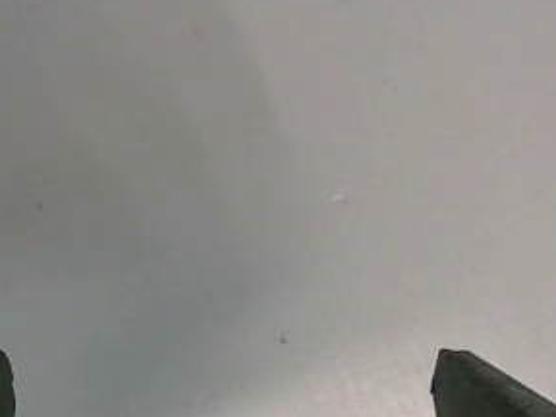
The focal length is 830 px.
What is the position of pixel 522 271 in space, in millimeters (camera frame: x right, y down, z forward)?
(61, 16, 212)

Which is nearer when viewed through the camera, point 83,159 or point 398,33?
point 83,159

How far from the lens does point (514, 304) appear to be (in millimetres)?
211

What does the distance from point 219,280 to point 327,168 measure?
0.120ft

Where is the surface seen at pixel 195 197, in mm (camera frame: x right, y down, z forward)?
(-19, -2, 186)

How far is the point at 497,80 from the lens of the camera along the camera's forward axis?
0.210 metres

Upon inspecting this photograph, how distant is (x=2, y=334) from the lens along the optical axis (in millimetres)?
172

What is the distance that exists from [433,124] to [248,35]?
0.050m

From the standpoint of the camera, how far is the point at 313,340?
0.194 metres

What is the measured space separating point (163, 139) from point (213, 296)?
3.7 cm

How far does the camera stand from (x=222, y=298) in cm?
18.7

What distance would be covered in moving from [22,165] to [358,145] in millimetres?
77

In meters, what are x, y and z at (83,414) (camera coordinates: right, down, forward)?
(-0.043, 0.045, 0.177)

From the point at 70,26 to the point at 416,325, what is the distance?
0.106 metres

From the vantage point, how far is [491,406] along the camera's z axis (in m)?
0.119

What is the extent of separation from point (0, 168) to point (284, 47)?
69 millimetres

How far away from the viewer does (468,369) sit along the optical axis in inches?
5.22

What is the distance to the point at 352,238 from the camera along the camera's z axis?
197mm

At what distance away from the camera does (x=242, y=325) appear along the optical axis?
0.619ft
